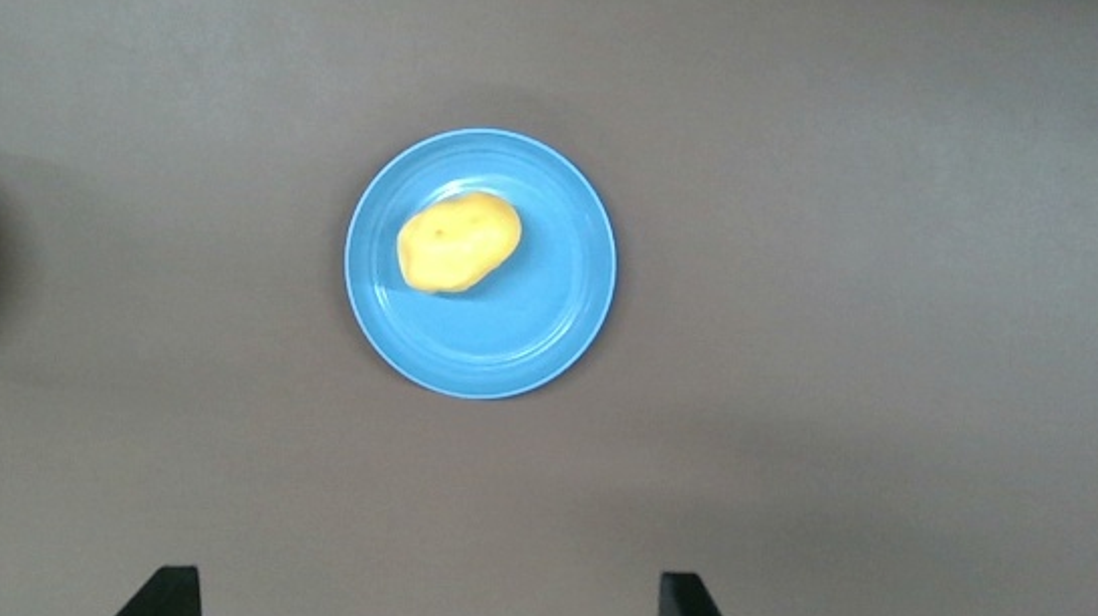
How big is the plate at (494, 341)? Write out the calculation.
True size ~ 20.1 cm
Edge pixels: (345, 263), (615, 263)
Size in pixels = 615 - 345 = 270 px
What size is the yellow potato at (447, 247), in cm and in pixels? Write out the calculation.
True size ~ 9.1 cm
Edge pixels: (401, 271), (516, 213)
Size in pixels = sqrt((516 - 401)**2 + (271 - 213)**2) = 129 px
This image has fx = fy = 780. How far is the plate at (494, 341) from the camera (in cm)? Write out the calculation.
Depth = focal length * true size / size in pixels = 780 * 20.1 / 270 = 58.1 cm
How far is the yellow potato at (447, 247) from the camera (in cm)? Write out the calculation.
Depth = focal length * true size / size in pixels = 780 * 9.1 / 129 = 55.0 cm
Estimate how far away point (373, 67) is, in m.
0.580
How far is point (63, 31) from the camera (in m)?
0.583
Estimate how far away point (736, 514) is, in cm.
61.8
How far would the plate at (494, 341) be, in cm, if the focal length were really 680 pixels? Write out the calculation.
Depth = focal length * true size / size in pixels = 680 * 20.1 / 270 = 50.6 cm
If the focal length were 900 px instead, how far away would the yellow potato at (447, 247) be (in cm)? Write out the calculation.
Depth = focal length * true size / size in pixels = 900 * 9.1 / 129 = 63.5 cm
